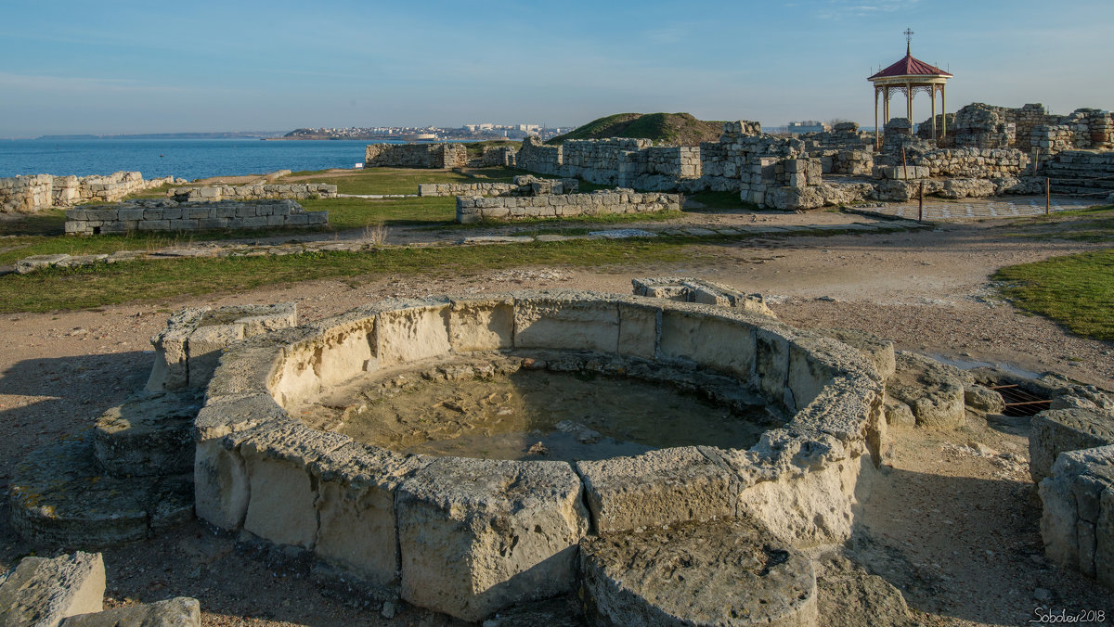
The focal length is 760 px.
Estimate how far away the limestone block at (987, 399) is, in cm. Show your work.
Opposite edges: (964, 392), (1005, 406)
Actual span ≈ 36.4 cm
Span in the image = sqrt((1005 - 964)^2 + (406 - 392)^2) = 43 px
Distance = focal length * actual span / span in the image = 760 * 36.4 / 43 = 643.3 cm
